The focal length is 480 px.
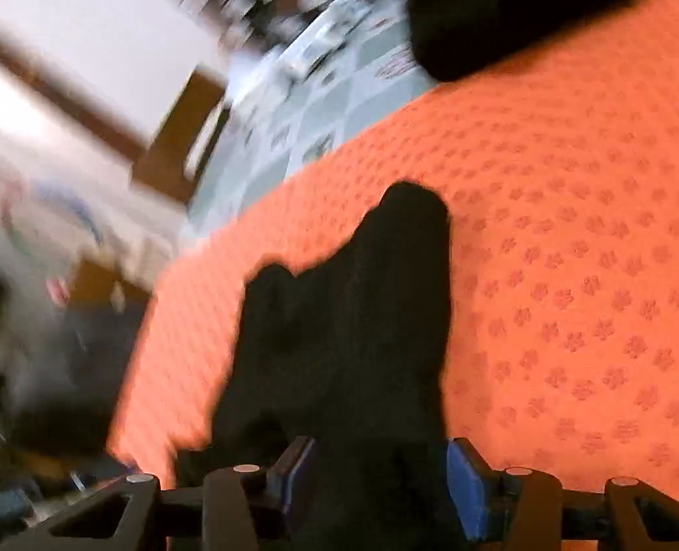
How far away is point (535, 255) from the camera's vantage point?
293mm

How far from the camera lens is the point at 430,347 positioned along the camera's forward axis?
0.947 ft

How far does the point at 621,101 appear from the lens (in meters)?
0.306

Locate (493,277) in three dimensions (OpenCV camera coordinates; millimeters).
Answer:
(96, 0, 301)

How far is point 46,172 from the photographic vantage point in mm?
2744

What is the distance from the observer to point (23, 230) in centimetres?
315.2

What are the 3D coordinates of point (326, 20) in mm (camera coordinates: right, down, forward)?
(-32, -468, 824)

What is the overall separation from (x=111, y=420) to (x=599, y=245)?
2.600 ft

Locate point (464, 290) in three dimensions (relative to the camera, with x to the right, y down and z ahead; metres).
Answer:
(0.080, 0.009, 0.311)

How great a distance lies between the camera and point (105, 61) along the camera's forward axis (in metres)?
1.243

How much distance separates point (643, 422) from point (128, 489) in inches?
8.44

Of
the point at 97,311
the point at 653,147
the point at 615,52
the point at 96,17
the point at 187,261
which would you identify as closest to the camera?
the point at 653,147

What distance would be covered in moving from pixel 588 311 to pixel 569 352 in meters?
0.026

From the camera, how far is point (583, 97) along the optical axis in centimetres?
33.5

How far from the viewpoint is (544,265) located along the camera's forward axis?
280 millimetres

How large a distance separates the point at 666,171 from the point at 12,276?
14.674 feet

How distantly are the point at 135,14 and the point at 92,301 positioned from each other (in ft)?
2.624

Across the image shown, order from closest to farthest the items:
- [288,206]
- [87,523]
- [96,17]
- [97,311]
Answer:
[87,523], [288,206], [97,311], [96,17]

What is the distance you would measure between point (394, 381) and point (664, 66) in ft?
1.013

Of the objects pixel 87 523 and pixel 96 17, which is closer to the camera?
pixel 87 523

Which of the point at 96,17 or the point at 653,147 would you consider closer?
the point at 653,147

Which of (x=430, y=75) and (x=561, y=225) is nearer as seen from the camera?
(x=561, y=225)

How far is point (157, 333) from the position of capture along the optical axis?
26.41 inches
